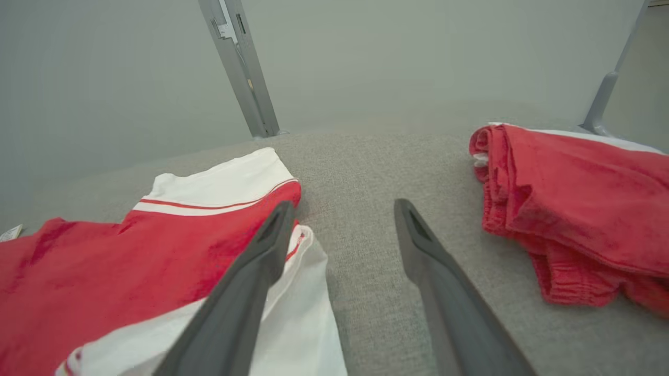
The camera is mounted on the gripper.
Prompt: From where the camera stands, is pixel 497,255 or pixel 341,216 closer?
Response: pixel 497,255

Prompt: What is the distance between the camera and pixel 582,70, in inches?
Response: 26.3

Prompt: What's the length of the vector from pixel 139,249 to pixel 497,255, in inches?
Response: 10.6

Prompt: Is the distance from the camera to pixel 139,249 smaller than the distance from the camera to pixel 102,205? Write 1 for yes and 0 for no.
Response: 1

